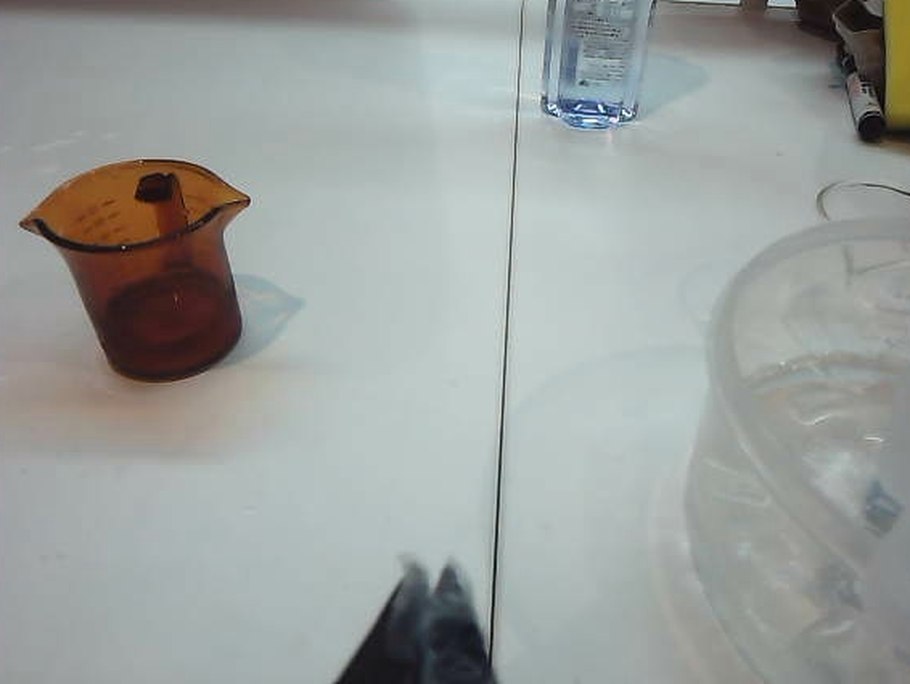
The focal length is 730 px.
Forward gap along the tool axis between gripper tips and the marker near <867, 113>?
Options: 0.367 metres | 0.212 metres
0.367 metres
Relative to the hand, does the marker near <867, 113> fall on the left or right?
Options: right | left
right
